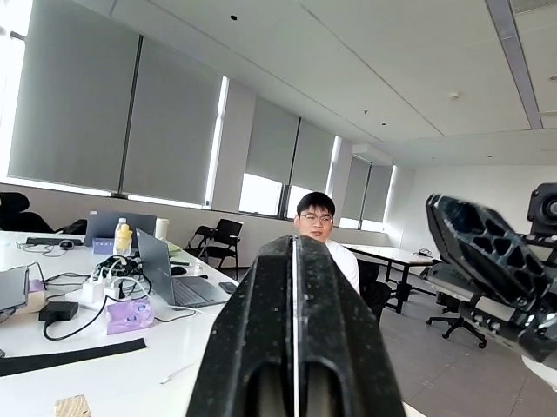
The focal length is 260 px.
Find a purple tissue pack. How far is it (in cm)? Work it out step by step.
Location: (134, 314)
Opposite edges: (127, 300), (131, 330)
Size in the image = √((131 − 127)² + (330 − 300)²) = 30 px
Real size ≈ 8.4 cm
Depth = focal length × real size ÷ size in the image = 260 × 8.4 ÷ 30 = 72.8 cm
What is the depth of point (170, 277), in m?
0.890
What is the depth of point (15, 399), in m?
0.449
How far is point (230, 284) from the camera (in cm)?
125.9
